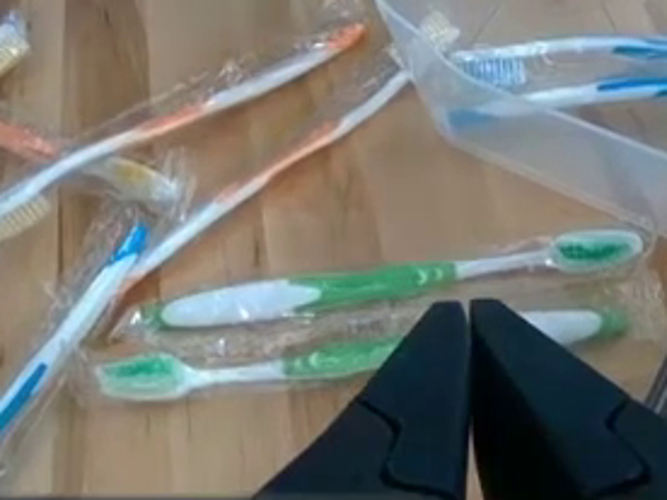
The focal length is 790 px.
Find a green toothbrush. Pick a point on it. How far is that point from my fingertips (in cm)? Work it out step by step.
Where the fingertips would meet: at (477, 324), depth ~ 10.9 cm
Green toothbrush: at (593, 250), depth ~ 27.6 cm
Ahead = object depth - fingertip depth = 27.6 - 10.9 = 16.7 cm
Right of the fingertips ~ 5.7 cm
Down from the fingertips ~ 0.2 cm
Distance = sqrt(ahead**2 + right**2 + down**2) = sqrt(16.7**2 + 5.7**2 + 0.2**2) = 17.6 cm
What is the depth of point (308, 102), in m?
0.34
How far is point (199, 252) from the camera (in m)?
0.31
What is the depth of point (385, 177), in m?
0.31
